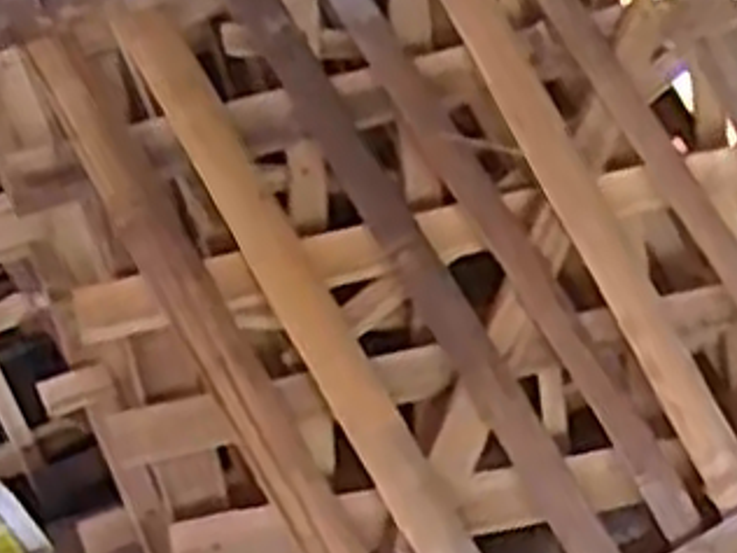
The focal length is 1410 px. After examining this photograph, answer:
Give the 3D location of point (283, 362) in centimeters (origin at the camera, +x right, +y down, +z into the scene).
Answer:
(-5.3, 5.4, 89.1)

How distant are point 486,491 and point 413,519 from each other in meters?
0.054

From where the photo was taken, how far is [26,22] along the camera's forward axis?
0.928m

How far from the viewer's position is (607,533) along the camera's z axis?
2.849ft

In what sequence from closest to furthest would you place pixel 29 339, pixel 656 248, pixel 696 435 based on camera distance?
pixel 696 435 < pixel 656 248 < pixel 29 339

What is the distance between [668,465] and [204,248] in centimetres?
33.4

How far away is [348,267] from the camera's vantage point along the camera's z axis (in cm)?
92.1

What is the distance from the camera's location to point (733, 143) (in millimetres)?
991

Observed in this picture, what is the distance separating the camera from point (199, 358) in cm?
86.9

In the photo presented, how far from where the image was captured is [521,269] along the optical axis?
0.928 meters

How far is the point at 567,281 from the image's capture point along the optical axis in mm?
937

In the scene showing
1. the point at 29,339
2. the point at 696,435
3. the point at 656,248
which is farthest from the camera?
the point at 29,339

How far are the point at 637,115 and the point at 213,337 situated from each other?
13.36 inches

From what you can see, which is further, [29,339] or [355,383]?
[29,339]

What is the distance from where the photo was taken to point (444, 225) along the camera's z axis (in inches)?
37.27

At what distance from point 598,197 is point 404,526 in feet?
0.894

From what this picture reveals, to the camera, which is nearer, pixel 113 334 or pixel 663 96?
pixel 113 334

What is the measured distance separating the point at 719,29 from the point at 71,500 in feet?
1.863

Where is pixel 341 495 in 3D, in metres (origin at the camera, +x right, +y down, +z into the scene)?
(-0.016, 0.133, 0.851)

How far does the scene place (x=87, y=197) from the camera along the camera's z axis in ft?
3.003

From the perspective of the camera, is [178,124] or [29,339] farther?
[29,339]

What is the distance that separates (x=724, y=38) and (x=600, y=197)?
156mm

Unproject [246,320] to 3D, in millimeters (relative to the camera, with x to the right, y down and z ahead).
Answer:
(-78, 29, 922)
